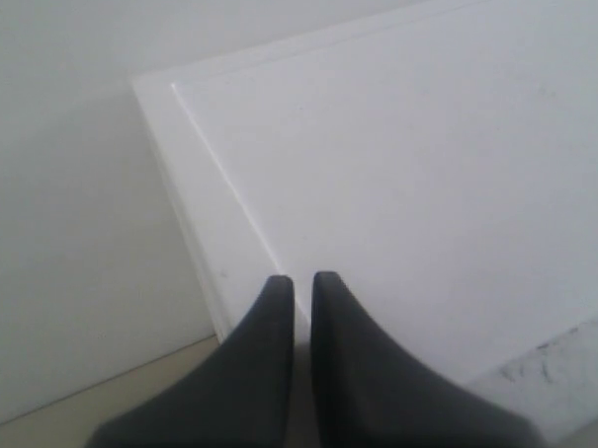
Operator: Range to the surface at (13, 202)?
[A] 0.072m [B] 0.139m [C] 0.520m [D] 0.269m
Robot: D
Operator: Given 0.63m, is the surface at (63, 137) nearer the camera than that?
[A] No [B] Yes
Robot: B
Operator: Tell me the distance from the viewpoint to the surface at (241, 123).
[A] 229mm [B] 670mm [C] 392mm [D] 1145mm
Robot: A
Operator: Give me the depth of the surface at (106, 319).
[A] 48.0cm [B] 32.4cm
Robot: B
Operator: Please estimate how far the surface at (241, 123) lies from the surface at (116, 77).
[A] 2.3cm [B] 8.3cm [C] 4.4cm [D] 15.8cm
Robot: B
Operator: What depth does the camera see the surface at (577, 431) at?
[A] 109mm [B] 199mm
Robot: A
